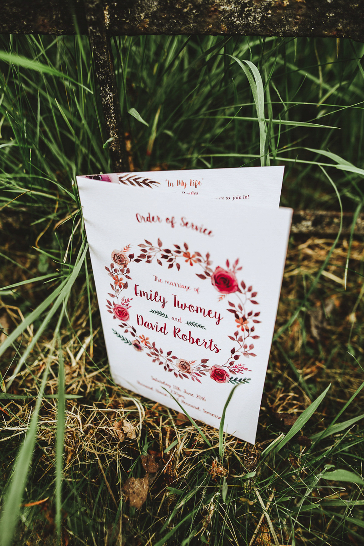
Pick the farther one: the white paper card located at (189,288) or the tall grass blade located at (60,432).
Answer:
The white paper card lies farther out.
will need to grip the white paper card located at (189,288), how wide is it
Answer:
Probably around 14.5 centimeters.
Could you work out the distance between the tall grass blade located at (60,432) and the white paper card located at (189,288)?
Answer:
I'd say 13.3 centimeters.
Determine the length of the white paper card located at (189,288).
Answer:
around 20.4 centimeters
